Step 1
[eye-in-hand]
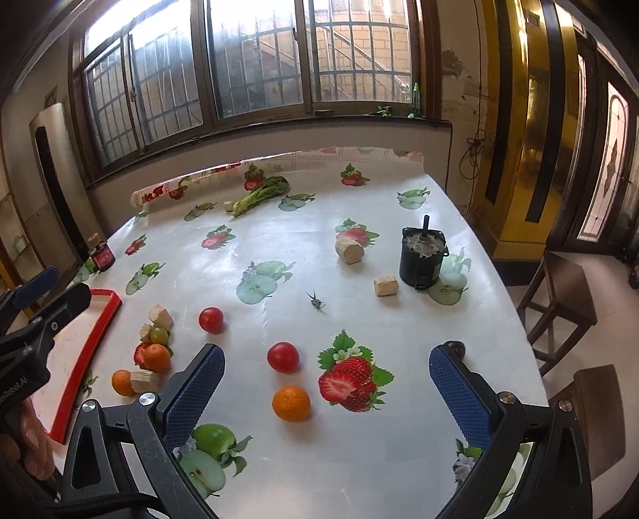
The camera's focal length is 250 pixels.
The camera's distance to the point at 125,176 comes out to 127.6 centimeters.
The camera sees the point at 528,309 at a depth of 101.7 centimeters.
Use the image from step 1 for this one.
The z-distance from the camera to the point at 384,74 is 106.8 centimeters.
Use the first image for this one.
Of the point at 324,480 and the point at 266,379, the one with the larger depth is the point at 266,379.
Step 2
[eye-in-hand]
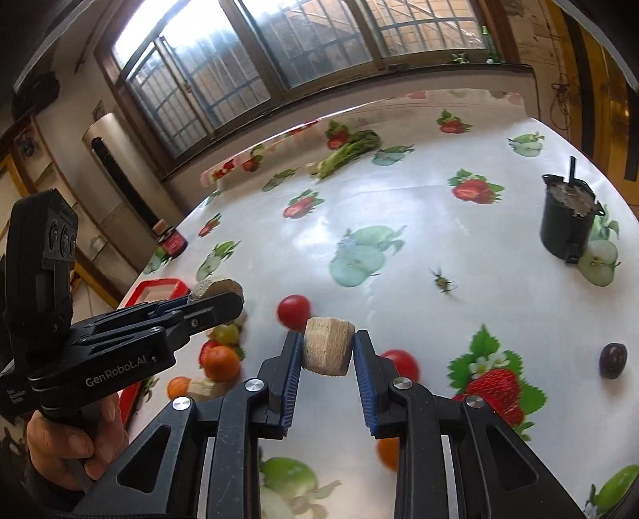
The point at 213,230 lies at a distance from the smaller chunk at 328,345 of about 47.5 centimeters.
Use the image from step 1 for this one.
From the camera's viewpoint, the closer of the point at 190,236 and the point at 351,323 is the point at 351,323.
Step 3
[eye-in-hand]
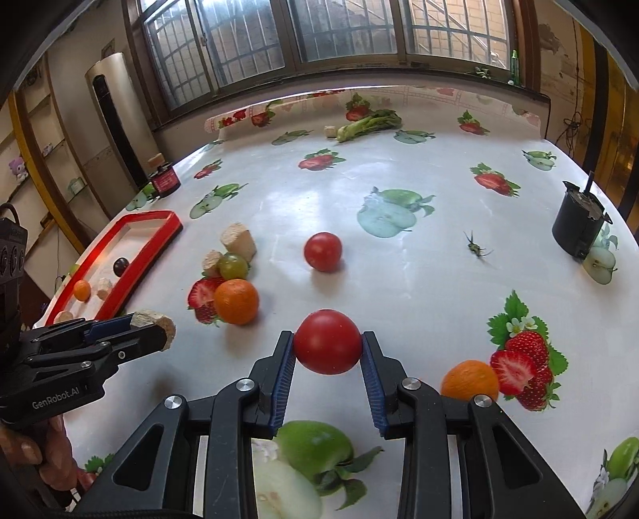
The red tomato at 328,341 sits 10.3 centimeters from the camera.
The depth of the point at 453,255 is 19.3 centimeters.
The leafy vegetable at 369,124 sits 40.8 centimeters from the camera.
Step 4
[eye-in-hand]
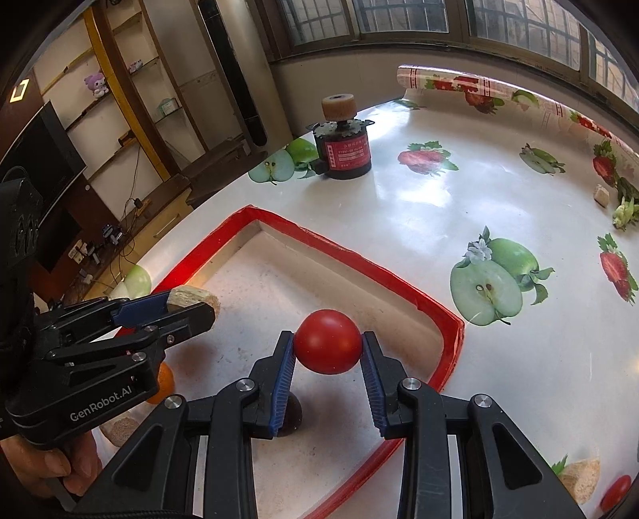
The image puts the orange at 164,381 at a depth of 13.7 centimeters.
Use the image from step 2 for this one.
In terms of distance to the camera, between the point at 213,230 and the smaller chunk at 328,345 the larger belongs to the point at 213,230.
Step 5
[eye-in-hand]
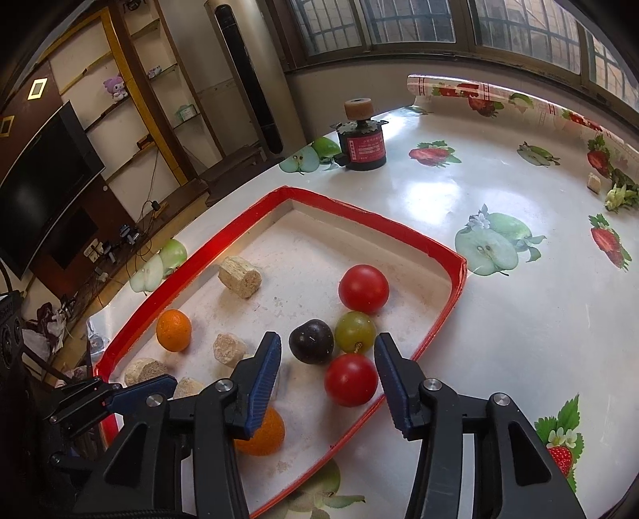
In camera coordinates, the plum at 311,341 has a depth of 14.0 centimeters.
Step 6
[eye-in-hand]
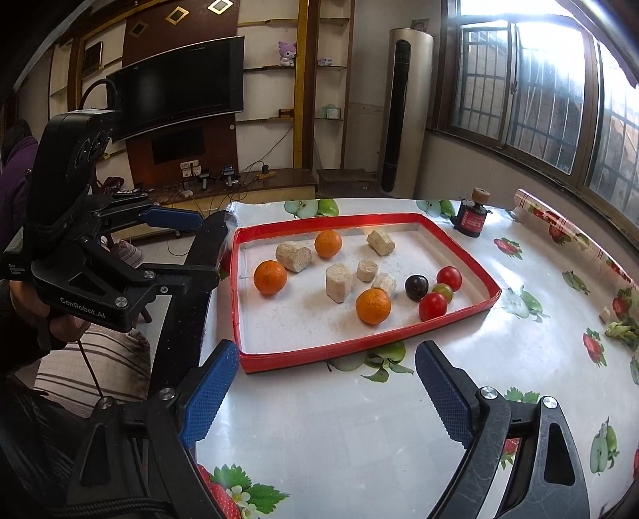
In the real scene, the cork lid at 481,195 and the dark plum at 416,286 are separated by 25.6 centimeters, point to point.
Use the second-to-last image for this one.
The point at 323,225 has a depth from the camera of 23.5 centimeters.
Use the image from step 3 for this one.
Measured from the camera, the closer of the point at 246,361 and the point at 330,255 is the point at 246,361.
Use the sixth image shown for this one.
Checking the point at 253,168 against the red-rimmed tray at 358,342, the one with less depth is the red-rimmed tray at 358,342.
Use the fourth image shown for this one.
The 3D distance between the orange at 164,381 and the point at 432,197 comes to 27.7 centimeters.
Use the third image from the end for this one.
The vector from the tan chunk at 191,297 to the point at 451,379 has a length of 17.4 centimeters.
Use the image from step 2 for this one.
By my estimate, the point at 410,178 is 32.8 centimeters from the camera.
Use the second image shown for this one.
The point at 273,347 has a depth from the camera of 22.4 centimeters.
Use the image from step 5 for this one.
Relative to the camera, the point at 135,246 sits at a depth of 129.0 centimeters.
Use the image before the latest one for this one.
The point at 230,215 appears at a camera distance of 27.9 centimeters.
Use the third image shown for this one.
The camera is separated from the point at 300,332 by 10.9 centimeters.
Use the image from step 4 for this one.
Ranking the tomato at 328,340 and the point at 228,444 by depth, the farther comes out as the tomato at 328,340.
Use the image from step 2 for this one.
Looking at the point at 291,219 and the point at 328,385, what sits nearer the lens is the point at 328,385.
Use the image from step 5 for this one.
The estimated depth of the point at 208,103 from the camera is 143.1 centimeters.
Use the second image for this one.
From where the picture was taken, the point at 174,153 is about 175.1 centimeters away.
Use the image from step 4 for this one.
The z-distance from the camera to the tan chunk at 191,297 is 14.9 centimeters.
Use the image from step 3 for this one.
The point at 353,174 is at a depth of 30.9 centimeters.
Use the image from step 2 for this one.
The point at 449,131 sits 39.5 centimeters from the camera.
